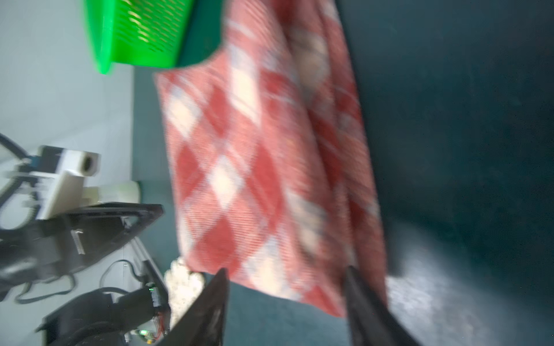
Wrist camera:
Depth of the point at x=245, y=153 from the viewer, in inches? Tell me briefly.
The point at x=245, y=153 is at a depth of 6.4 inches.
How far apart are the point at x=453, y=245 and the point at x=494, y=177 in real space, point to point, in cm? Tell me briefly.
The straight-line distance between the point at x=453, y=245 and the point at x=494, y=177 is 4.0 centimetres.
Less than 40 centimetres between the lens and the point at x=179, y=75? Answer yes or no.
yes
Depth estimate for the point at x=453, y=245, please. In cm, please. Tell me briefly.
Measured from the camera, the point at x=453, y=245 is 10.9 centimetres away.
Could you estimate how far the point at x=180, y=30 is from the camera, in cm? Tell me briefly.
Measured from the camera, the point at x=180, y=30 is 29.4 centimetres away.
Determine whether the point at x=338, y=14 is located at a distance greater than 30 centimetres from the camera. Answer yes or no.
no
